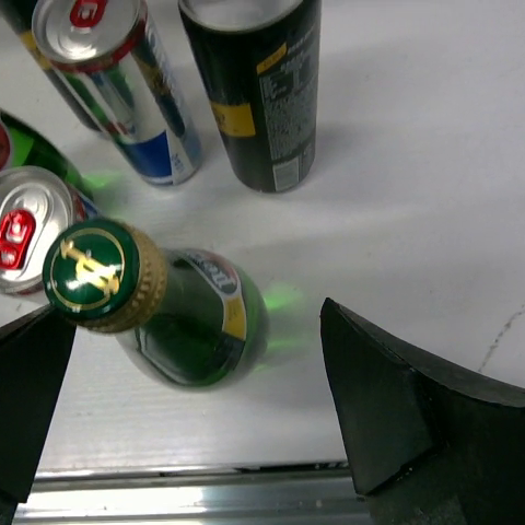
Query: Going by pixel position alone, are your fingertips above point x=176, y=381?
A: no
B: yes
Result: B
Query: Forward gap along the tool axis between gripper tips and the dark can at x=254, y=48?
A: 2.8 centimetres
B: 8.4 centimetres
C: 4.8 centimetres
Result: B
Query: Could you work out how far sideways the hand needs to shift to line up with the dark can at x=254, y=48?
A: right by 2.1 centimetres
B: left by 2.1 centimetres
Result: A
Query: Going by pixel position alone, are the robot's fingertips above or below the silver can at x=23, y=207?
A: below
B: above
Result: A
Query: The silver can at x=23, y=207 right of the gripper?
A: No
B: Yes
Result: A
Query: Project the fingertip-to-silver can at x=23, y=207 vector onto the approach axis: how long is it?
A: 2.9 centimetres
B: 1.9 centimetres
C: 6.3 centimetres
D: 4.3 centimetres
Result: D
